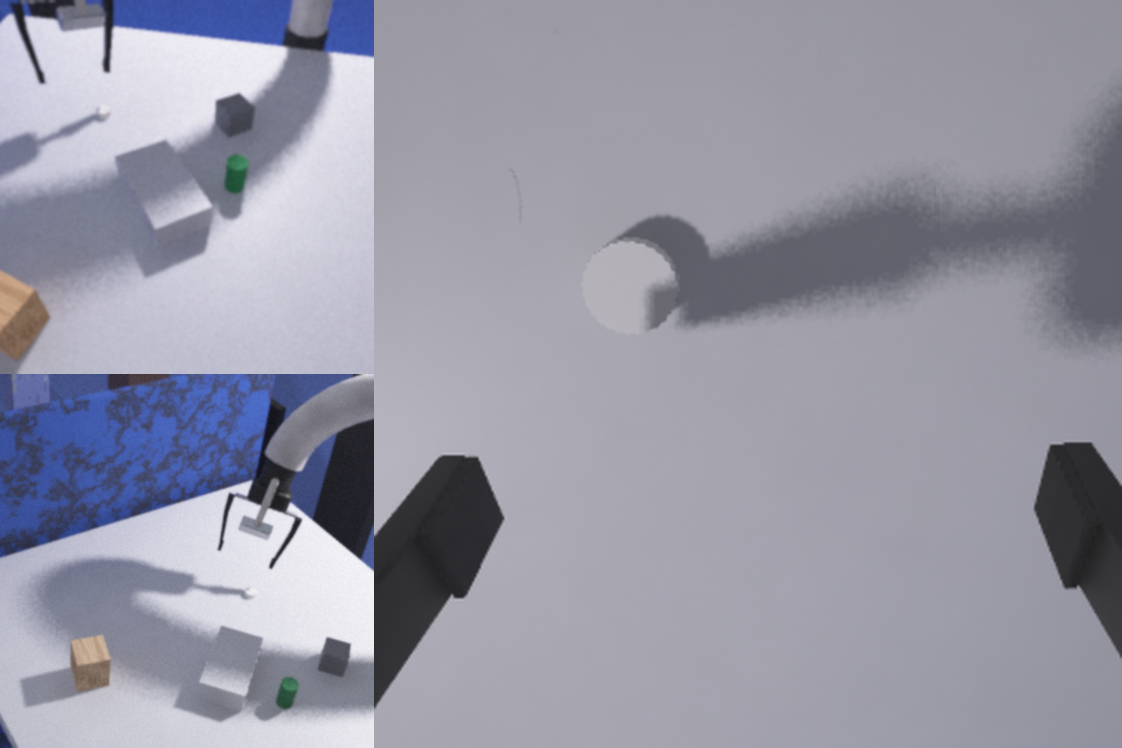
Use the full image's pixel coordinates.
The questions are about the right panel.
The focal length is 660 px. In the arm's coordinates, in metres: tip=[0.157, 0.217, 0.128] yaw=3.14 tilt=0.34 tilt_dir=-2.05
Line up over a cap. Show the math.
Cap: at (631, 285)
Spot straight below the gripper: (741, 375)
Gap right in the picture ~ -0.026 m
Gap up in the picture ~ 0.029 m
Picture right, in the arm's axes = (cos(yaw), sin(yaw)) = (cos(3.14), sin(3.14)) = (-1.000, 0.002)
Picture up, in the arm's axes = (-sin(yaw), cos(yaw)) = (-0.002, -1.000)
Move = gap right * picture right + gap up * picture up = -0.026 * (-1.000, 0.002) + 0.029 * (-0.002, -1.000) = (0.026, -0.029) m
Goal = tip + move = (0.157, 0.217) + (0.026, -0.029) = (0.183, 0.188) m
Distance to move = sqrt(0.026**2 + (-0.029)**2) = 0.039 m
Lined up to begin with (within 0.02 m)? 0.039 >= 0.02, so no
